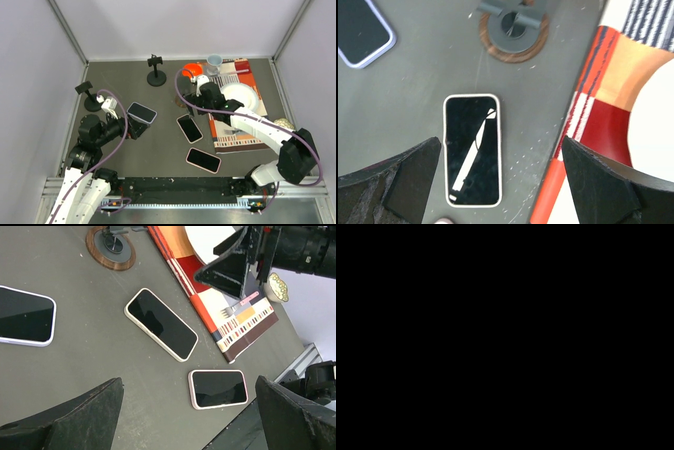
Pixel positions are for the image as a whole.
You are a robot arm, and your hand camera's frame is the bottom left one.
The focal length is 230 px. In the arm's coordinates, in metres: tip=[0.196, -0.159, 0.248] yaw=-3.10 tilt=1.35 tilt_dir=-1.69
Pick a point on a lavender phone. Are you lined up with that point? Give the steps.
Lavender phone: pixel (19, 313)
Spot straight below the gripper: (93, 423)
Offset right in the picture ≈ -0.120 m
Offset up in the picture ≈ 0.129 m
Picture right, in the arm's axes = (cos(yaw), sin(yaw)) = (cos(-3.10), sin(-3.10)) = (-0.999, -0.042)
Picture up, in the arm's axes = (-sin(yaw), cos(yaw)) = (0.042, -0.999)
Move = offset right × picture right + offset up × picture up = -0.120 × (-0.999, -0.042) + 0.129 × (0.042, -0.999) = (0.125, -0.124) m
Goal = tip + move = (0.196, -0.159) + (0.125, -0.124) = (0.321, -0.283) m
Distance to move = √(0.125² + (-0.124)²) = 0.176 m
Lined up (within 0.02 m)? 0.176 ≥ 0.02, so no
